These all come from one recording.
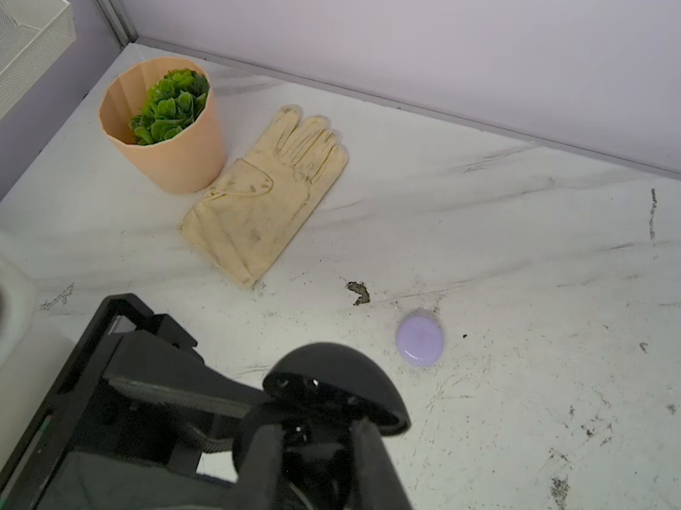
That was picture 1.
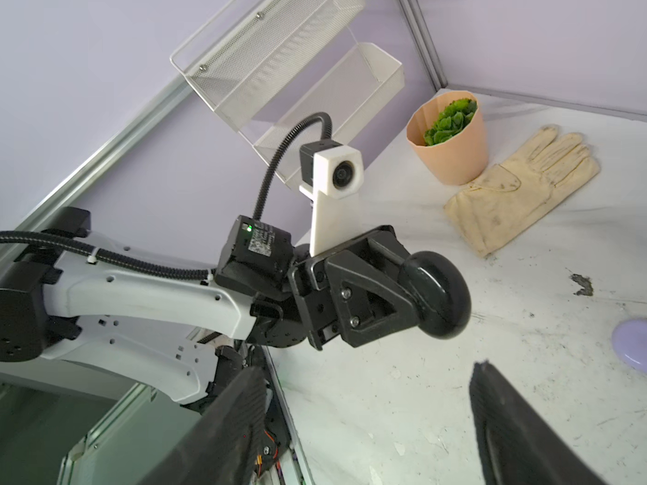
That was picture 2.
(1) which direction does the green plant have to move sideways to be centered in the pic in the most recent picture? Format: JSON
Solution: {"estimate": "left"}
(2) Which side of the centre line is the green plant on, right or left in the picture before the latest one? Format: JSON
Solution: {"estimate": "left"}
